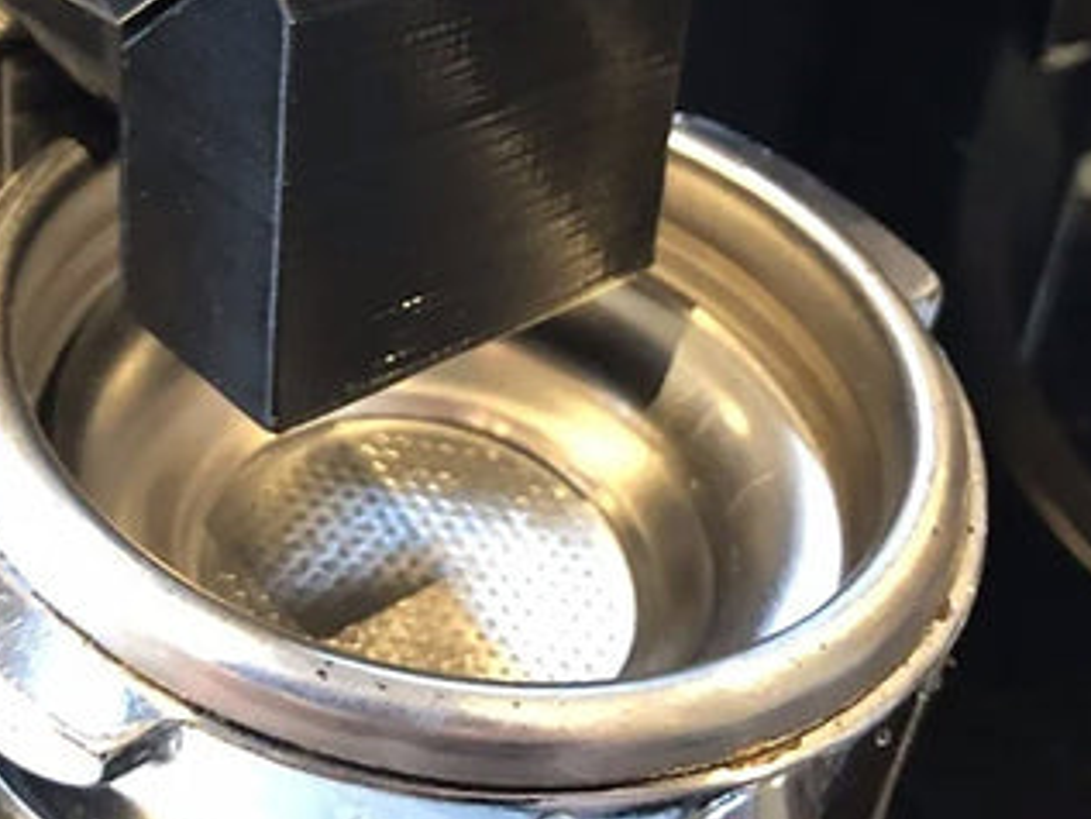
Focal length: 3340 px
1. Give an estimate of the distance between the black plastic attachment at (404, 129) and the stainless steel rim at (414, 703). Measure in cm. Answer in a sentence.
Going straight from the black plastic attachment at (404, 129) to the stainless steel rim at (414, 703) covers 3.7 centimetres.
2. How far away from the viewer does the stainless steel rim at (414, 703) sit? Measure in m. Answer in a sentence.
The stainless steel rim at (414, 703) lies at roughly 0.214 metres from the camera.
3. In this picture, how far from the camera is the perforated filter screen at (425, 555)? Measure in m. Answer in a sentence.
Seen from the camera, the perforated filter screen at (425, 555) lies at a depth of 0.256 metres.
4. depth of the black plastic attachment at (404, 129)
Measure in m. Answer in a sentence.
Seen from the camera, the black plastic attachment at (404, 129) lies at a depth of 0.219 metres.
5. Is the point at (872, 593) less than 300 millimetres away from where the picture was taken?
Yep
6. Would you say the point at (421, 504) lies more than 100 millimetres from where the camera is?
Yep
